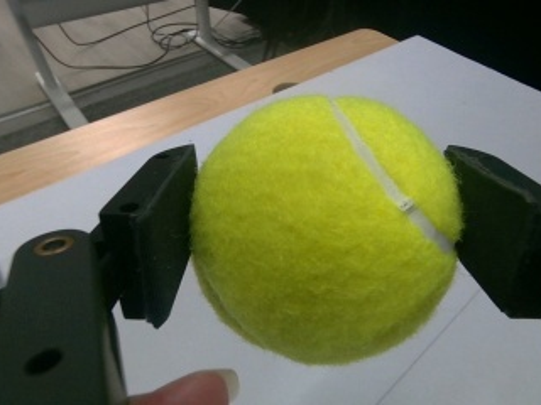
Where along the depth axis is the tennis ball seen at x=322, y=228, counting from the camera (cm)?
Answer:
6 centimetres or so.
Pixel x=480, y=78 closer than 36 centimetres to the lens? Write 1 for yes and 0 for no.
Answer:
0
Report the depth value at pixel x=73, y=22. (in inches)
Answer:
Close to 87 inches.
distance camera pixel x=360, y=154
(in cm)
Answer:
It's about 6 centimetres away.
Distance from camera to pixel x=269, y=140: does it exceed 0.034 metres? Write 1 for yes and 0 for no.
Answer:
1
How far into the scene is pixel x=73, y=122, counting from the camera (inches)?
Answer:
The camera is 59 inches from pixel x=73, y=122.
